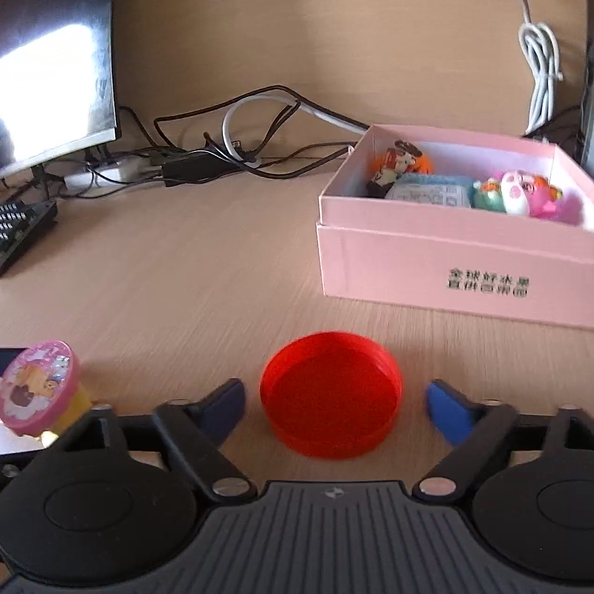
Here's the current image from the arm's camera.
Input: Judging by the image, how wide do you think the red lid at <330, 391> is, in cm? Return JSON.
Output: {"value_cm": 5.8}
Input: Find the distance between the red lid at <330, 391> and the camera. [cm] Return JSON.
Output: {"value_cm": 14.4}
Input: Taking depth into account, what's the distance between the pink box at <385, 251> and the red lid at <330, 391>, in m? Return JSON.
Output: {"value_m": 0.083}
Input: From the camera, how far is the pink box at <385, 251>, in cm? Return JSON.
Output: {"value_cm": 18.7}
